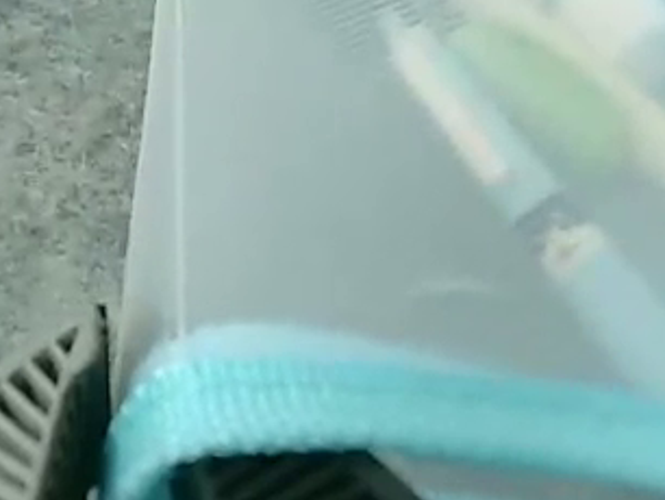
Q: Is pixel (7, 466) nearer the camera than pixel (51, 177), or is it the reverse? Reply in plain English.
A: Depth-wise, of pixel (7, 466) and pixel (51, 177), the nearer is pixel (7, 466).
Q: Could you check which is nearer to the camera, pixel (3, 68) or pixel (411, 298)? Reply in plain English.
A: Between pixel (3, 68) and pixel (411, 298), the lens is nearest to pixel (411, 298).
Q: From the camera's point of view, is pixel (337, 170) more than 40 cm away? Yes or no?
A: no
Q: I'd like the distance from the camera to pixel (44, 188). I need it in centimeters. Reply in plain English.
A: Seen from the camera, pixel (44, 188) lies at a depth of 20.2 cm.
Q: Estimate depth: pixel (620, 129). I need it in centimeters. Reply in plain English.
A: The camera is separated from pixel (620, 129) by 20.5 cm.
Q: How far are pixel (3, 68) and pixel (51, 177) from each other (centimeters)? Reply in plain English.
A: The distance of pixel (3, 68) from pixel (51, 177) is about 3.1 cm.
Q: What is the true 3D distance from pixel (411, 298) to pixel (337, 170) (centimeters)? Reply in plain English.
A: The Euclidean distance from pixel (411, 298) to pixel (337, 170) measures 2.9 cm.
